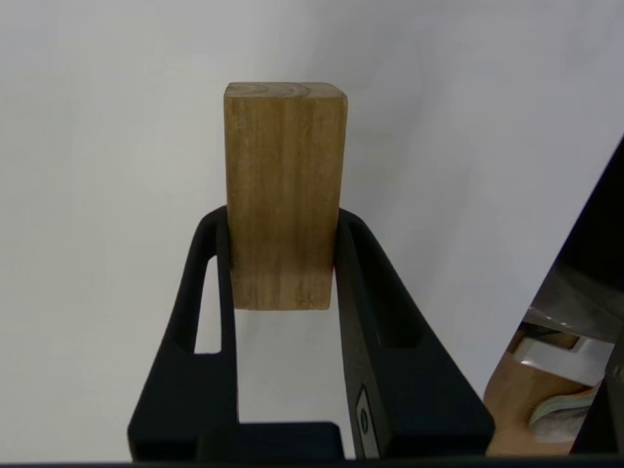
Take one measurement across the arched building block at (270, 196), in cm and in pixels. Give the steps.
Real size ≈ 2.8 cm
Edge pixels: (227, 196), (339, 196)
Apparent size = 339 - 227 = 112 px
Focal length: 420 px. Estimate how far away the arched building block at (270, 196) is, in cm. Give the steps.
Depth = focal length · real size / apparent size = 420 · 2.8 / 112 = 10.5 cm
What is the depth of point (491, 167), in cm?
20.6
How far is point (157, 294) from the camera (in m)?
0.23
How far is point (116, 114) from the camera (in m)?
0.20
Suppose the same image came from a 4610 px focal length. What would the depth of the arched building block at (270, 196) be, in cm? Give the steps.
Depth = focal length · real size / apparent size = 4610 · 2.8 / 112 = 115.2 cm
